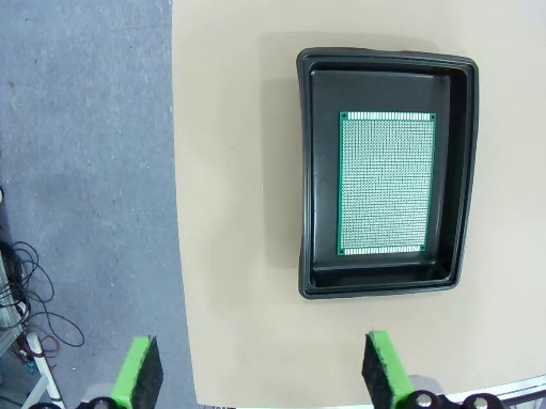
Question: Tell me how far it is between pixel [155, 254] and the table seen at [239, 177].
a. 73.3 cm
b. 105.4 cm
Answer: b.

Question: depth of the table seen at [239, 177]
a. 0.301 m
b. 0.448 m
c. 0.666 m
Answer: a.

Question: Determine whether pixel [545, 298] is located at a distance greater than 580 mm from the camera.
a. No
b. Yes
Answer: a.

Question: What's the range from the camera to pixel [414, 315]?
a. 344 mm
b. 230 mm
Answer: a.

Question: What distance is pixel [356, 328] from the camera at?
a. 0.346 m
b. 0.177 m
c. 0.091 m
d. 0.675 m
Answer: a.

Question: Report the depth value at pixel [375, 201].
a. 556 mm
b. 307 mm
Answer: b.

